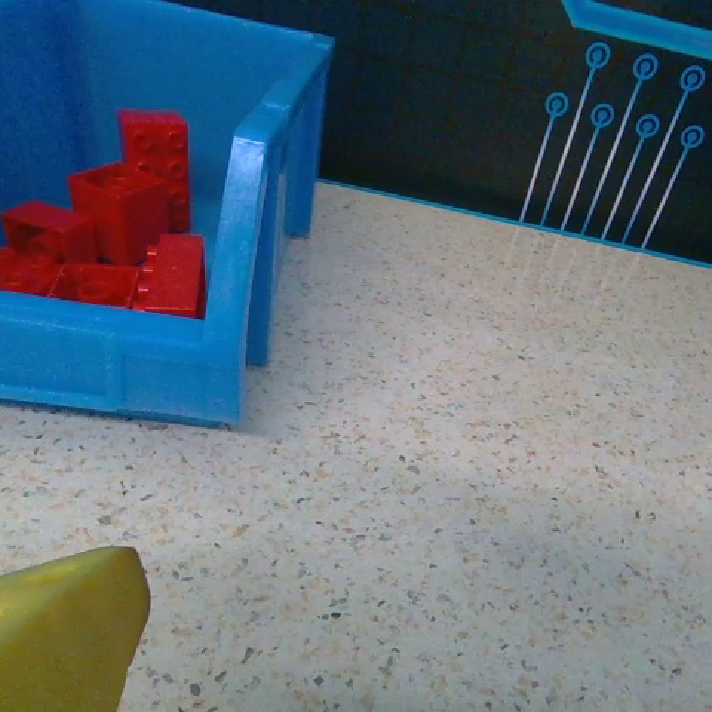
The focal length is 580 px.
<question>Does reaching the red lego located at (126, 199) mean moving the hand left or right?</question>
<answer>left</answer>
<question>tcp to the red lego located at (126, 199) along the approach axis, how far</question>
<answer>21.5 centimetres</answer>
